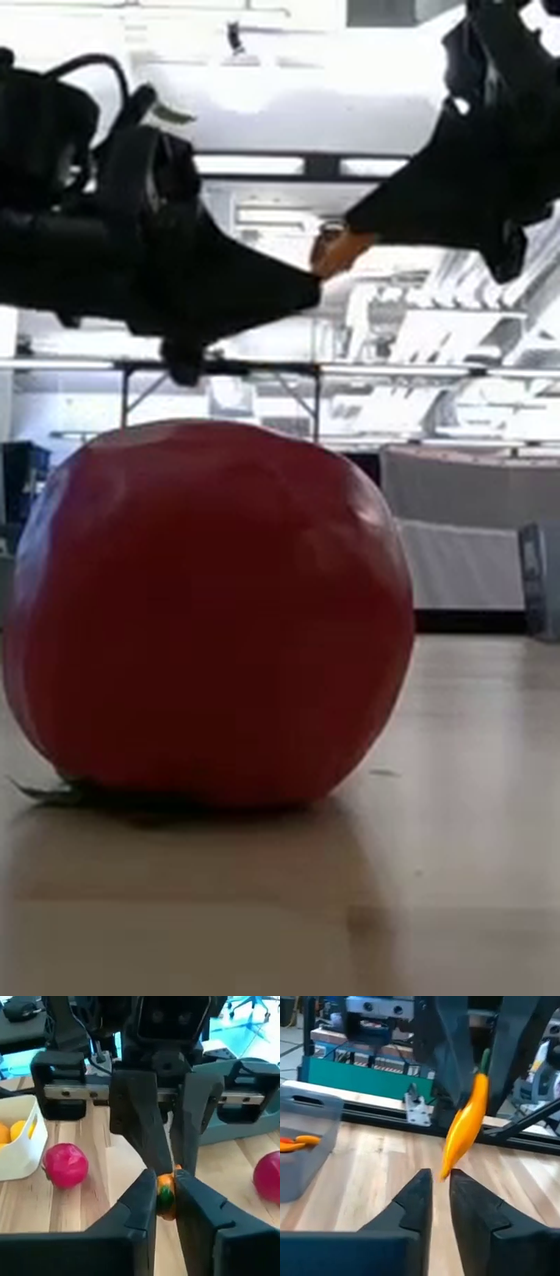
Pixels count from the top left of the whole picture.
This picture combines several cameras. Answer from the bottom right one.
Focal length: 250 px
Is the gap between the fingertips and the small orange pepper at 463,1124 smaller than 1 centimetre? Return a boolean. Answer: false
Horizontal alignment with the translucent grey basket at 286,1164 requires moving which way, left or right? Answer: left
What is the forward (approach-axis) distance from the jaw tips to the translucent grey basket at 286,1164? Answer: 17.5 centimetres
